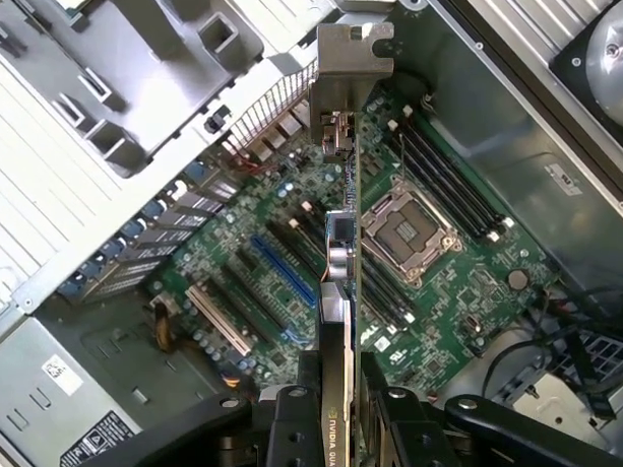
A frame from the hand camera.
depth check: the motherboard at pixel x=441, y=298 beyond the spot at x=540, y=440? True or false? true
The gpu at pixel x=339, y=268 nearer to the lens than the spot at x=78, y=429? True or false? true
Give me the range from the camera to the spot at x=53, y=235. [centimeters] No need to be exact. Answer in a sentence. Along the camera's viewing axis, the spot at x=53, y=235 is 42 centimeters out.
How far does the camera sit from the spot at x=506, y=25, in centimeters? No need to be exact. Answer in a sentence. Seen from the camera, the spot at x=506, y=25 lies at a depth of 43 centimeters.
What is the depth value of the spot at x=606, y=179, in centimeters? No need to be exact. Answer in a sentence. In camera coordinates, the spot at x=606, y=179 has a depth of 26 centimeters.
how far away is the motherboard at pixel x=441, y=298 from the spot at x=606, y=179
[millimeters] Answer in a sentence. The real-world distance between the spot at x=606, y=179 and the motherboard at pixel x=441, y=298 is approximately 188 millimeters.
